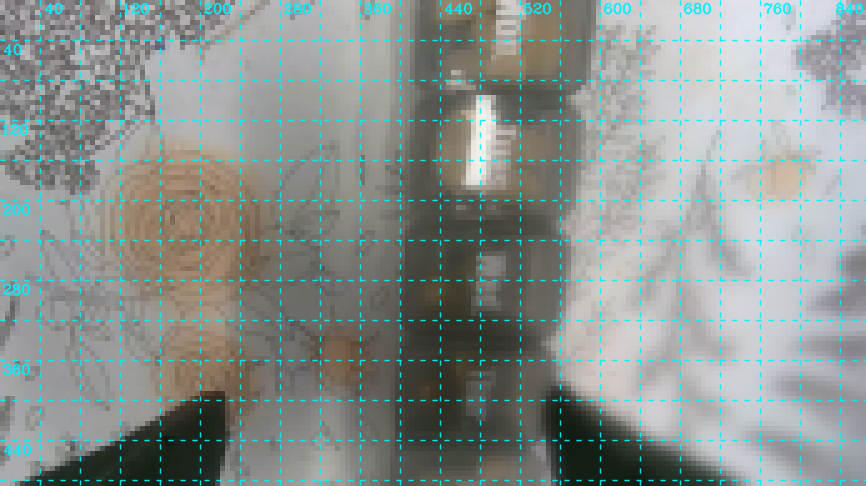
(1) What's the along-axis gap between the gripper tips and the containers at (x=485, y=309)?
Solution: roughly 1.9 cm
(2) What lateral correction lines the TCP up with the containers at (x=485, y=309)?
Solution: right: 2.4 cm
